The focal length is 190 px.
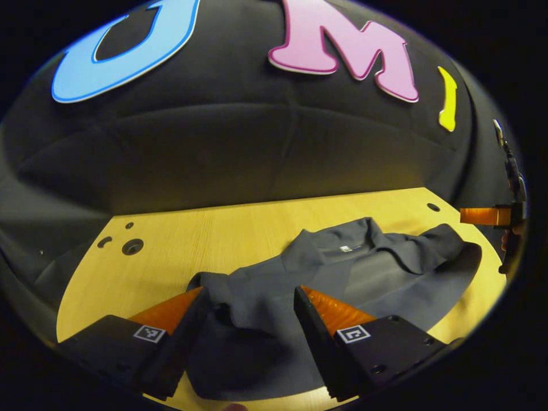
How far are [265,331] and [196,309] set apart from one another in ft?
0.368

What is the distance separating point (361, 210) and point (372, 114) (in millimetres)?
259

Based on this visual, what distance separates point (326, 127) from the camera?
30.5 centimetres

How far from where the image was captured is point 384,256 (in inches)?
9.85

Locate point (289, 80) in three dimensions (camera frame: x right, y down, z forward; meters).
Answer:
(0.032, -0.224, 0.225)

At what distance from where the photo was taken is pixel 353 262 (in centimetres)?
26.3

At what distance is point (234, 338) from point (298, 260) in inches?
6.44

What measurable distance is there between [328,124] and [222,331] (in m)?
0.396

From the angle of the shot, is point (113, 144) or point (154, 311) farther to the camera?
point (113, 144)

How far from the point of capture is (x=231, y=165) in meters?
0.335

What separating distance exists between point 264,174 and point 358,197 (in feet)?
0.915

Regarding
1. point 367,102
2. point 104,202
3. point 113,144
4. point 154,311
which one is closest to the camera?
point 154,311

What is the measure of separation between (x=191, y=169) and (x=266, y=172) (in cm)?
15.0

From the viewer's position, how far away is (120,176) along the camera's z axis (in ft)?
0.903

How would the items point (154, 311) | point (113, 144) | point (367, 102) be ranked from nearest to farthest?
point (154, 311) < point (113, 144) < point (367, 102)

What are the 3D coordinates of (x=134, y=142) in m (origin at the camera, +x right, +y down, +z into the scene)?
(-0.241, -0.131, 0.234)

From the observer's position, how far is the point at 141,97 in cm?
17.8

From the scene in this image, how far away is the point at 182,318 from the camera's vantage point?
7.8 centimetres

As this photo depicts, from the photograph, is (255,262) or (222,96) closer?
(222,96)

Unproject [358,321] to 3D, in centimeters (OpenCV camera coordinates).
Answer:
(5.2, 7.5, 7.7)

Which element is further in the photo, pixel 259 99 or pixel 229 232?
pixel 229 232

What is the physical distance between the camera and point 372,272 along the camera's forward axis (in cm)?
23.5

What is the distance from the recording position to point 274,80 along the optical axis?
0.221 meters
